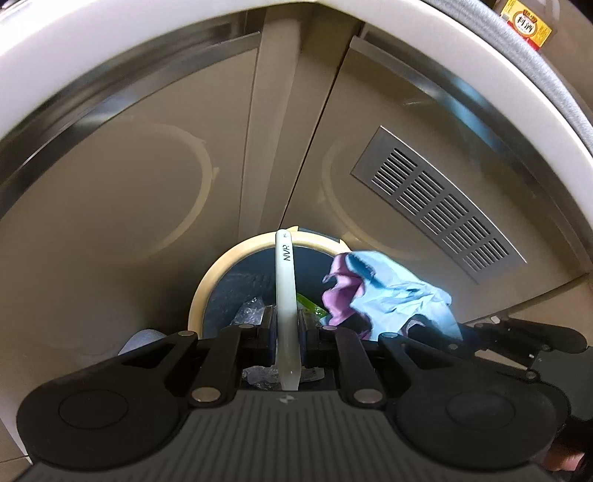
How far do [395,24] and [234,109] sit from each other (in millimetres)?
156

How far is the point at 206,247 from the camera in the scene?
1.275ft

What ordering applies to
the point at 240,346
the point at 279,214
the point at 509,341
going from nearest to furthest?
the point at 240,346, the point at 509,341, the point at 279,214

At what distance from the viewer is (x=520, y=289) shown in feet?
0.84

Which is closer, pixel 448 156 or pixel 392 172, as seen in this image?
pixel 448 156

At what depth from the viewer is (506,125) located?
0.517 feet

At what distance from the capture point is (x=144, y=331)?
34.1 cm

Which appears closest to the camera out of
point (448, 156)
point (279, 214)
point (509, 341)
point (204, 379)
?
point (204, 379)

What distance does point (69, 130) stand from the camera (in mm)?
97

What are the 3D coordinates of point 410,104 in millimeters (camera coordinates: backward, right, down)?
(-211, 108, -131)

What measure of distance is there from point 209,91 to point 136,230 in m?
0.13

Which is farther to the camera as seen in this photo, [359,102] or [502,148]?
[359,102]

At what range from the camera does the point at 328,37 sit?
204 mm

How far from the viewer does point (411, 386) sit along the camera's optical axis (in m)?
0.06

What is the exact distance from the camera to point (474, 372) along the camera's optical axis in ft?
0.20

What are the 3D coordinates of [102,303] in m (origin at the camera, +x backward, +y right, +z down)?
(-0.222, -0.185, 0.053)

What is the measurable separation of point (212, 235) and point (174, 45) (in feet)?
0.93

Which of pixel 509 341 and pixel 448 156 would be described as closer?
pixel 509 341

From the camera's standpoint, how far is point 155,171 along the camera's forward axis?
0.618 feet

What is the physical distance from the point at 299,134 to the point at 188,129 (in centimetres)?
16.8

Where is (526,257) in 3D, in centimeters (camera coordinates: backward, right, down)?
(-22.6, 26.2, 0.9)

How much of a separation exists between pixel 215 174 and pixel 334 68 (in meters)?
0.16

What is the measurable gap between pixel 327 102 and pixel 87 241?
0.852 ft
